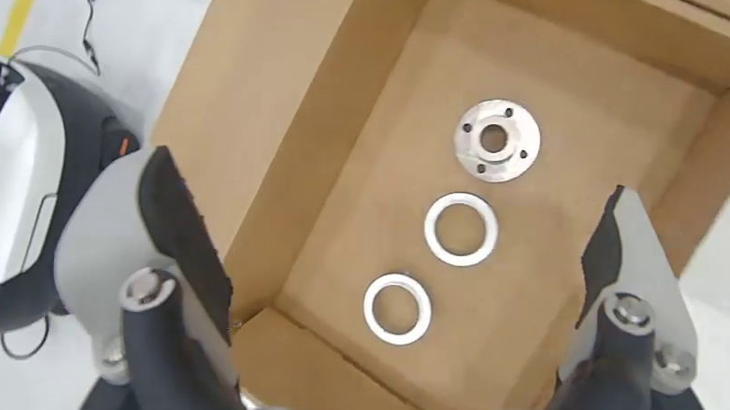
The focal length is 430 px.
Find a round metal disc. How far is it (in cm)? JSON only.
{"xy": [496, 138], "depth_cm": 28.9}
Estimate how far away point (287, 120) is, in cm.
28.2
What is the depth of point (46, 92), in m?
1.07
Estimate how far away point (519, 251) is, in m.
0.29
